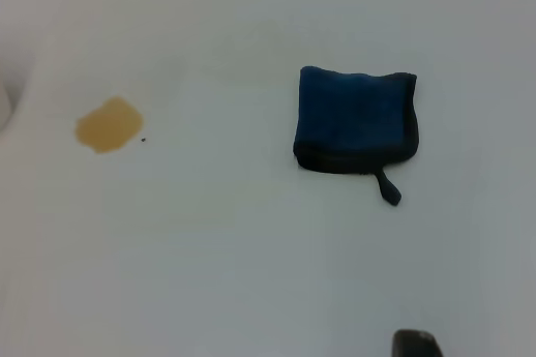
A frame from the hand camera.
If the rag were pushed sideways until it fit snugly against the stain, which way would it travel in the photo, left or right?
left
Which way, right or left in the camera's view, would the stain move if kicked on the side turned toward the rag?
left
